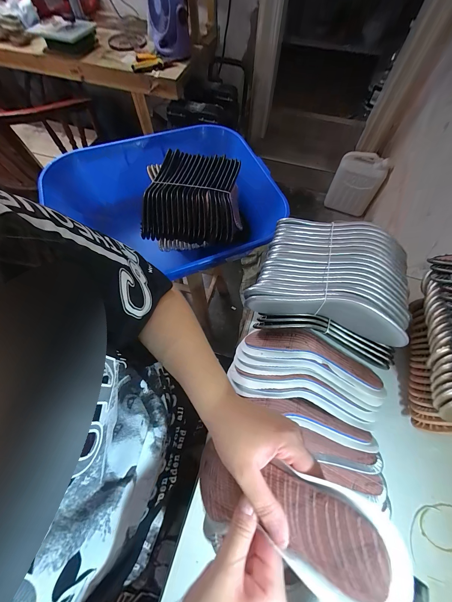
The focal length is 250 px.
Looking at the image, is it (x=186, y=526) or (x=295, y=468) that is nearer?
(x=295, y=468)

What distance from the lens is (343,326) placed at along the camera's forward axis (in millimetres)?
426

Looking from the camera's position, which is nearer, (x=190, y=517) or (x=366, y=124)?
(x=190, y=517)

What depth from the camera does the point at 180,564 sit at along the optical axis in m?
0.34

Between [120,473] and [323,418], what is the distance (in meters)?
0.28

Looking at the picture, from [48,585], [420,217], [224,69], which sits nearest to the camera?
[48,585]

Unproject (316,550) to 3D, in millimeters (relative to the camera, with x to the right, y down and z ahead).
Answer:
(71, 195, 192)

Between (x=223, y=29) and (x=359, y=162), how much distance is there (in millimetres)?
1154

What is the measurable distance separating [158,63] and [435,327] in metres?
1.41

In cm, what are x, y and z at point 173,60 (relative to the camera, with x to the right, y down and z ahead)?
(-22.4, -102.3, 104.3)

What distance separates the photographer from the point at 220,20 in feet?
4.58

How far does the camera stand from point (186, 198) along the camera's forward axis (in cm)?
55.7

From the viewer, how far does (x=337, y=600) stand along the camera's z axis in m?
0.18

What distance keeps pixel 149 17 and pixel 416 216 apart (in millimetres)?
1396

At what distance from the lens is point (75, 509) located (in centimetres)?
22.3

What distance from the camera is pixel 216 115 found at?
111.6cm

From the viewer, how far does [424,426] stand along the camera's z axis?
36.6 cm

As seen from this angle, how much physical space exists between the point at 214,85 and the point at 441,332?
1.49m

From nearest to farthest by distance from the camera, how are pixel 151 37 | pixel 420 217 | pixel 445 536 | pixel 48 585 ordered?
pixel 48 585 → pixel 445 536 → pixel 420 217 → pixel 151 37

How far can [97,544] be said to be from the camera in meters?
0.23

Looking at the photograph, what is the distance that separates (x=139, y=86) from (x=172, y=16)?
27.2cm

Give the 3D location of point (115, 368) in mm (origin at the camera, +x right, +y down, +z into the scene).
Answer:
(-112, 69, 250)

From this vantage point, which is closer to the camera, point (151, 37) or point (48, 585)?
point (48, 585)
